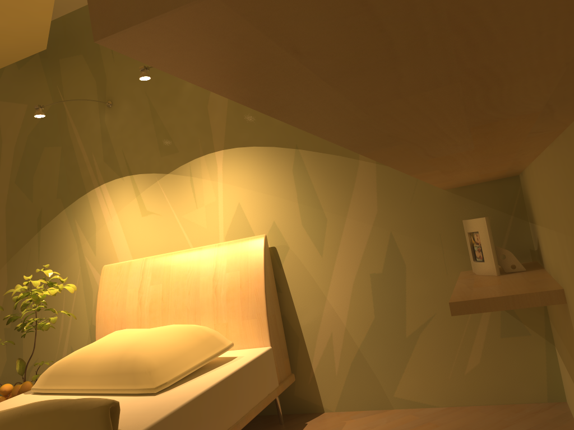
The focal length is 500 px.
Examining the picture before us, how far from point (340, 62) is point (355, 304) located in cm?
209

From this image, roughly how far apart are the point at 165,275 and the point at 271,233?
1.98 ft

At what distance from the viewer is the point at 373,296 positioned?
2.29 m

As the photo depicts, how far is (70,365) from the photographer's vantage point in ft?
6.81

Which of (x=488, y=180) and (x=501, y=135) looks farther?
(x=488, y=180)

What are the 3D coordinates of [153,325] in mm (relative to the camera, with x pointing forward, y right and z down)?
(2514, -673, 560)

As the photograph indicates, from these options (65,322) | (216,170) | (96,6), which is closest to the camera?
(96,6)

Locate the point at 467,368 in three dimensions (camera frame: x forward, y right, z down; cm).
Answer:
(214, 78, 66)

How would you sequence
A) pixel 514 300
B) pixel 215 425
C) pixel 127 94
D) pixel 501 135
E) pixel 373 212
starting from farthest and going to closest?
pixel 127 94, pixel 373 212, pixel 215 425, pixel 514 300, pixel 501 135

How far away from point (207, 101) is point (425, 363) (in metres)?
1.67

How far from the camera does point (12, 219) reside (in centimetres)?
313

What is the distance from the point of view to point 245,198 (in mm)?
2521

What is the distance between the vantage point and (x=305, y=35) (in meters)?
0.27

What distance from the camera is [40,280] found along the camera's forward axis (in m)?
2.35

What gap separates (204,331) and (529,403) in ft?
4.54

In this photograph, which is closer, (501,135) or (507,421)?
(501,135)

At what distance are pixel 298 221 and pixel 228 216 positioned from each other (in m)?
0.38

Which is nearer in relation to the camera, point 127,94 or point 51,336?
point 127,94

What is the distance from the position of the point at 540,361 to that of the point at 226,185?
1633 millimetres

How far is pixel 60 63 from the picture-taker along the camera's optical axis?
2.97 meters

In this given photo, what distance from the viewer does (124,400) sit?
69.6 inches

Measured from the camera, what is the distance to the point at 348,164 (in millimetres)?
2321

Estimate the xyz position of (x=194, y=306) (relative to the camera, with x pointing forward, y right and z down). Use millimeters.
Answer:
(2439, -452, 450)
